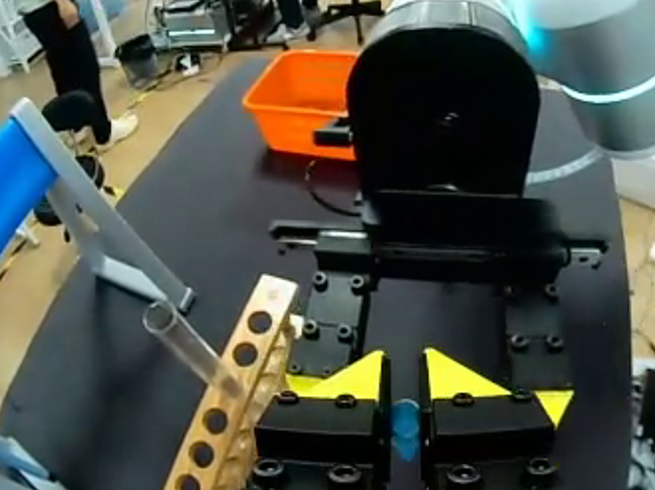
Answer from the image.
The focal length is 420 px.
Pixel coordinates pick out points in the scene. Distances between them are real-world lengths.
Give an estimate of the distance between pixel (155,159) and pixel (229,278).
11.0 inches
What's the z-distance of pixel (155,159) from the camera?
24.9 inches
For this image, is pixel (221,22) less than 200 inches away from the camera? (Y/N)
Y
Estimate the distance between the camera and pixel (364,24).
96.0 inches
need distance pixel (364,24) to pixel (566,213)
94.8 inches
